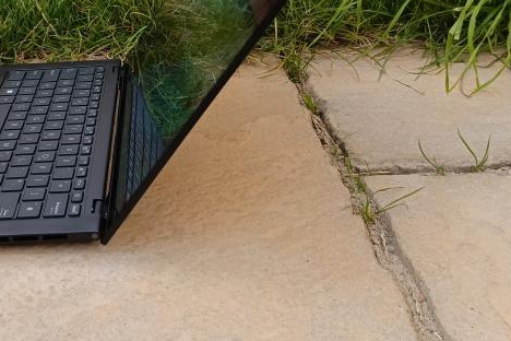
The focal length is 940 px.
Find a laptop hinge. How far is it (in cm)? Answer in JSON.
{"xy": [113, 162], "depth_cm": 76.3}
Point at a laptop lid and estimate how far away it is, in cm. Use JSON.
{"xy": [195, 45], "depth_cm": 77.4}
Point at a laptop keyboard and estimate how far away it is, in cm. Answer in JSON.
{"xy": [30, 149], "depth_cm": 79.2}
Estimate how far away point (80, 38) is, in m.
1.10
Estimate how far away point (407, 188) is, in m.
0.79
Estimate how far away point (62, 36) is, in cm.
111.5
